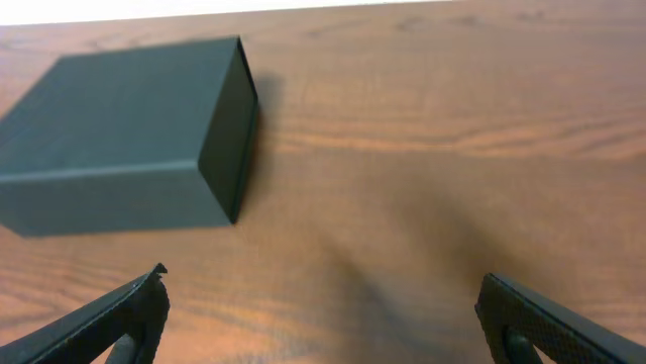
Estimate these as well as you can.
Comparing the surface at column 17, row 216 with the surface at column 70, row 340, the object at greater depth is the surface at column 17, row 216.
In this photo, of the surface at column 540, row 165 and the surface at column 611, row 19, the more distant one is the surface at column 611, row 19.
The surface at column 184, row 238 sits 11.0 in from the camera.
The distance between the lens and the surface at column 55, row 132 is 10.2 in.
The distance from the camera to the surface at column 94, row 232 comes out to 11.4 in.
